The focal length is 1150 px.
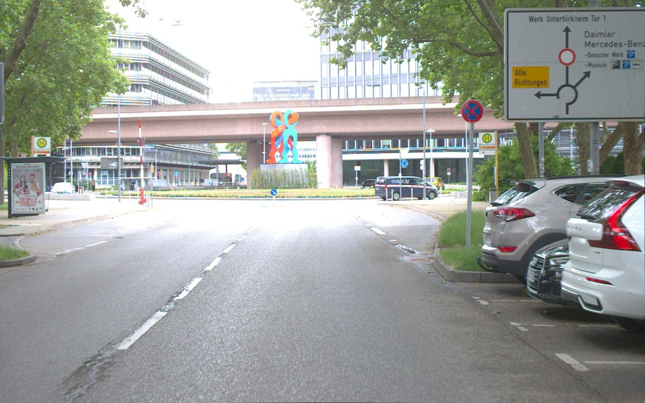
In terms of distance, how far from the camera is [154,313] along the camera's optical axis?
1351 centimetres

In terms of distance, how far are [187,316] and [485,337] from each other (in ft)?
11.7

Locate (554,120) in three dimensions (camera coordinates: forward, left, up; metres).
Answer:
(19.40, -3.94, 1.30)

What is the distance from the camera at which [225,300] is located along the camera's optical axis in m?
14.9

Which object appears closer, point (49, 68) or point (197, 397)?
point (197, 397)

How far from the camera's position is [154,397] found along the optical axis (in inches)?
321

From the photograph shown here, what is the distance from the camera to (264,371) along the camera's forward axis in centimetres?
938

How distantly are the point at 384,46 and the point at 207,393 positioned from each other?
36.3m

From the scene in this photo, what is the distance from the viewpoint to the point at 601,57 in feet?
63.2

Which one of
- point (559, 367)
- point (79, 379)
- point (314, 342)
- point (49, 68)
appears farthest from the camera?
point (49, 68)

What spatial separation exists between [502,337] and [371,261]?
1083cm

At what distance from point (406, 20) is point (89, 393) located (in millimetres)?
35464

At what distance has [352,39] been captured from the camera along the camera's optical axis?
41205 mm

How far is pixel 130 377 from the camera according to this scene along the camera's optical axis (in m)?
8.90

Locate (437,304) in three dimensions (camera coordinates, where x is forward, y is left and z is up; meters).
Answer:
(14.49, -1.48, -1.34)

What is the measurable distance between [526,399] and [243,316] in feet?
18.0

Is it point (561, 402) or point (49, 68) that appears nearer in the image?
point (561, 402)

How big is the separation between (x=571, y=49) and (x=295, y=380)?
39.1 ft

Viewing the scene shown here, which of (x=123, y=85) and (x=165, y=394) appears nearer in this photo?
(x=165, y=394)

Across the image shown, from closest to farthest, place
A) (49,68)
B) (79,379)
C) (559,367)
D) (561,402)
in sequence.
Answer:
(561,402) < (79,379) < (559,367) < (49,68)

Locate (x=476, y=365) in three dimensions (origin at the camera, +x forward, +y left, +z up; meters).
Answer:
(9.74, -1.32, -1.41)

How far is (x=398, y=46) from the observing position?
4236 cm

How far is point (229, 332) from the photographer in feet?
38.7
